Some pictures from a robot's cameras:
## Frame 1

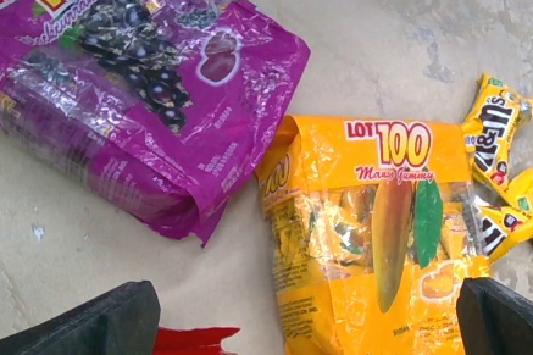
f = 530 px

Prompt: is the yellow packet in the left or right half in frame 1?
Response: Right.

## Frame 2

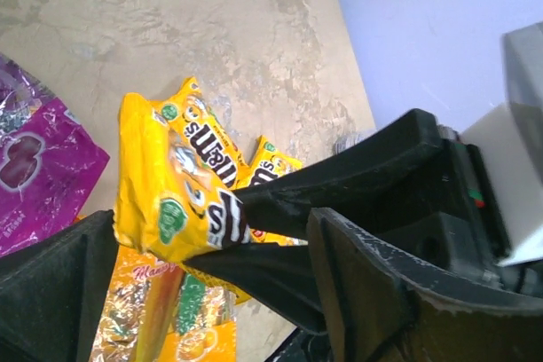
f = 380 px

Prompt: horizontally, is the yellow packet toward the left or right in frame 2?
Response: Left.

